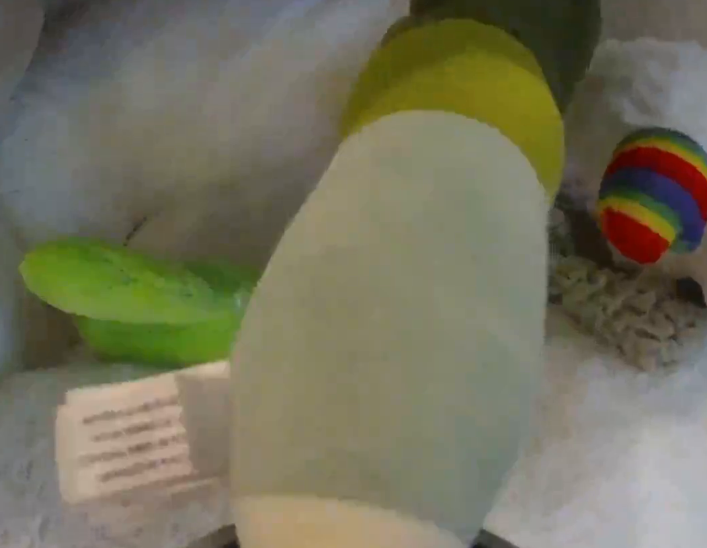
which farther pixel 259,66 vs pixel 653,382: pixel 259,66
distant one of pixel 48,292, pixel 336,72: pixel 336,72
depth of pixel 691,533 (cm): 17
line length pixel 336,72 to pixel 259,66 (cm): 3
